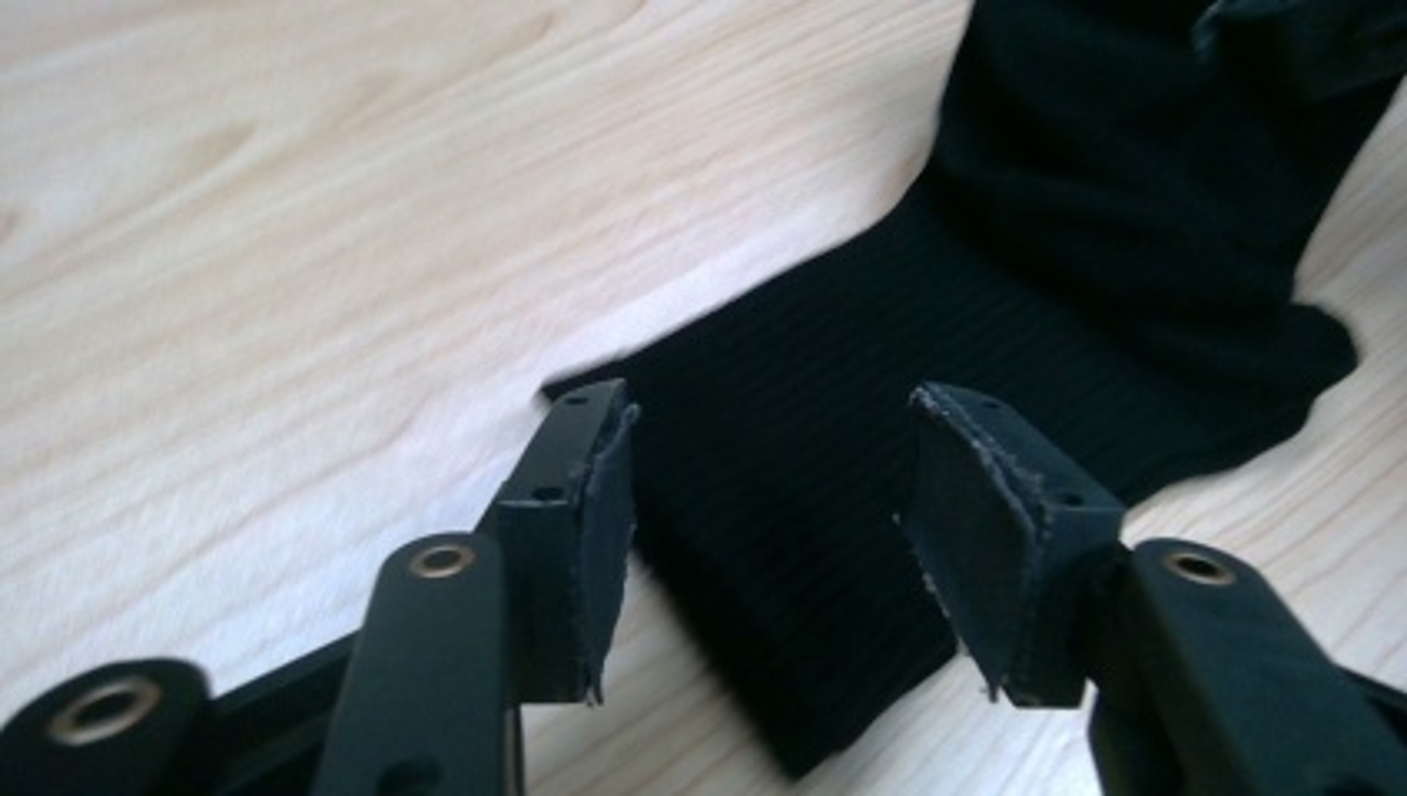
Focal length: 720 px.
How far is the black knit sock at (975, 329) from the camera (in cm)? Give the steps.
Real size ≈ 15.8 cm
Endpoints: (647, 559), (1294, 106)
Size in pixels = √((1294 − 647)² + (559 − 106)²) = 790 px
Depth = focal length × real size / size in pixels = 720 × 15.8 / 790 = 14.4 cm
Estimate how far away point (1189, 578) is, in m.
0.06
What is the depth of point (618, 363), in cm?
14.9
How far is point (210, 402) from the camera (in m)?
0.14
